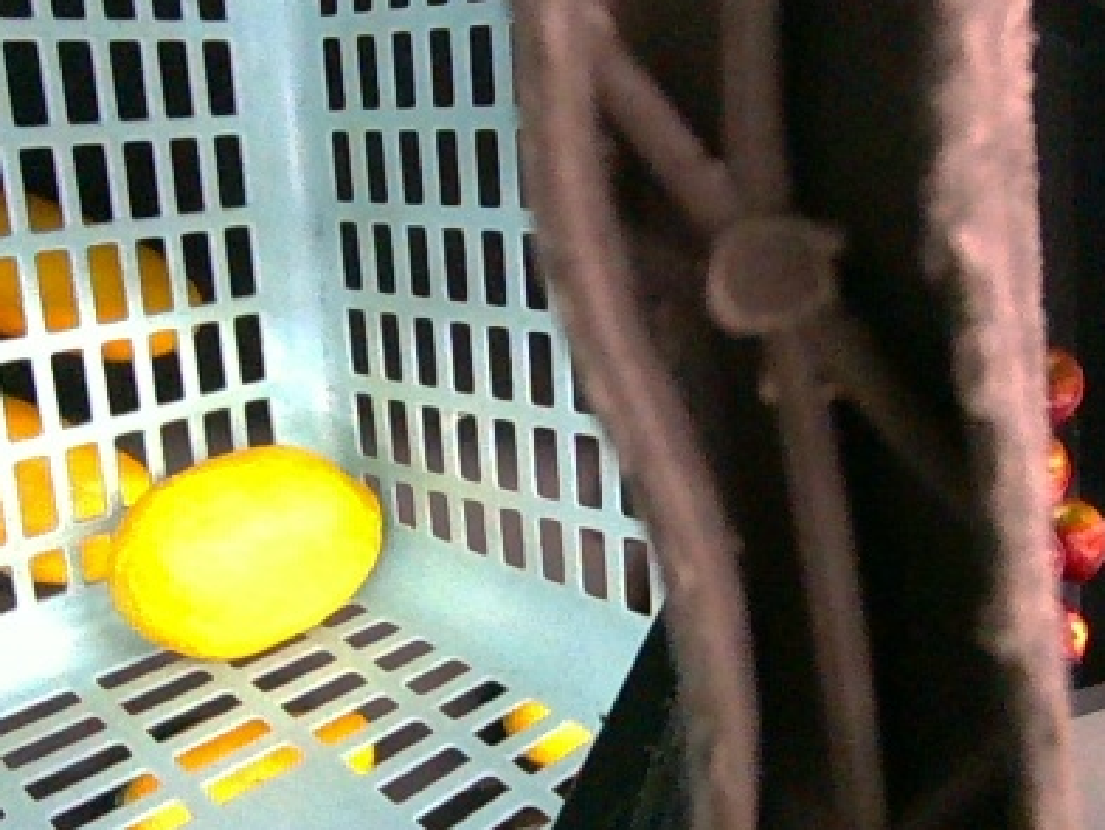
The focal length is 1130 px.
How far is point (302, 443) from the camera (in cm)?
35.8
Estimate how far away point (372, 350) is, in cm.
34.8
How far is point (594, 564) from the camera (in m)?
0.309
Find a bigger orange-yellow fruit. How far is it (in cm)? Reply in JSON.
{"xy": [243, 550], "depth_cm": 32.1}
